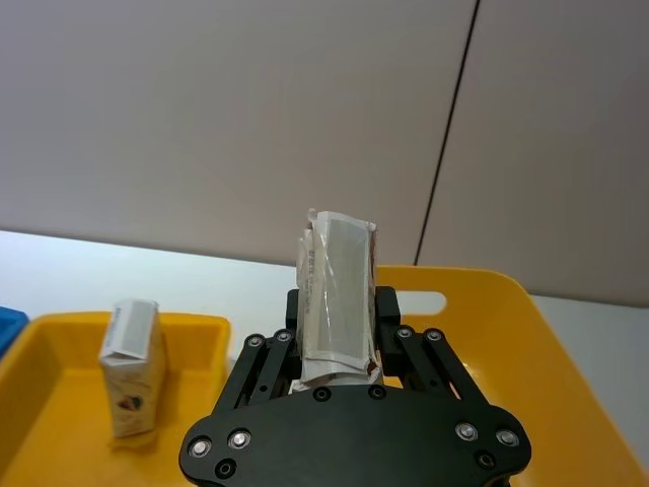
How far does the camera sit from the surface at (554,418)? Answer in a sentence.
It's roughly 32.0 cm from the lens.

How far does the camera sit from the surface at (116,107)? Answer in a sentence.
It's roughly 45.2 cm from the lens.

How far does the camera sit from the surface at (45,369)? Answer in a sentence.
It's roughly 35.7 cm from the lens.

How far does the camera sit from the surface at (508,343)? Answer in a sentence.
It's roughly 38.4 cm from the lens.

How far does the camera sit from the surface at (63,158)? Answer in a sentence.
It's roughly 49.5 cm from the lens.

